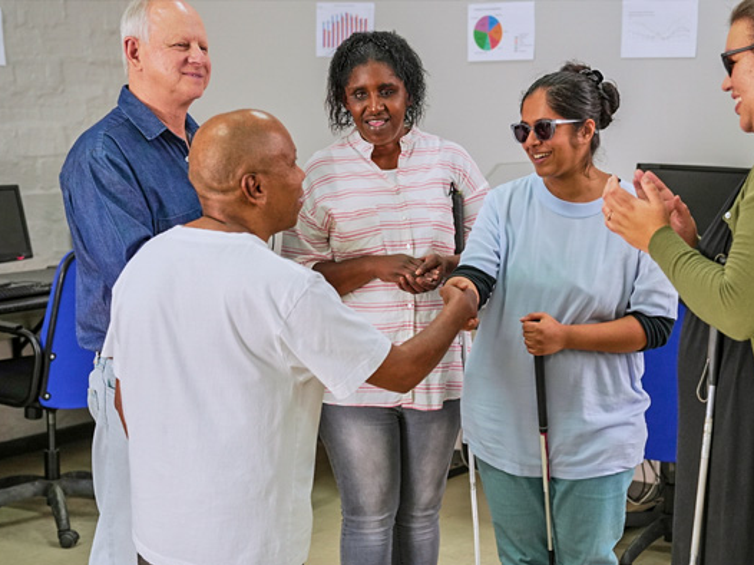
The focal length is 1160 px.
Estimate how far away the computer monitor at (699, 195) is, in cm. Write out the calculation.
Edges: (637, 168), (748, 168)
True size: about 38.6 cm
Apparent size = 748 - 637 = 111 px
Depth = focal length * true size / apparent size = 1160 * 38.6 / 111 = 403.4 cm
